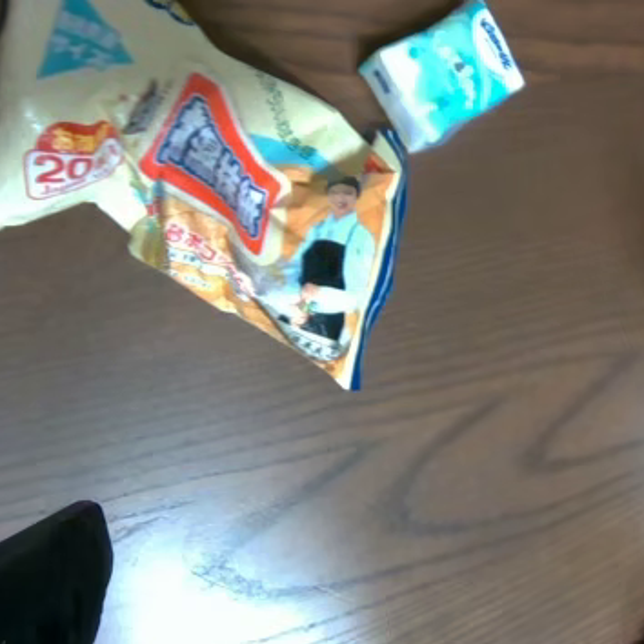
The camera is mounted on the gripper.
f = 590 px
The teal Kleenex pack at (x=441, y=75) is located 10 in from the end effector's fingertips.
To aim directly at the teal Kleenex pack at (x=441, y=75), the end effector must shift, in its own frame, up.
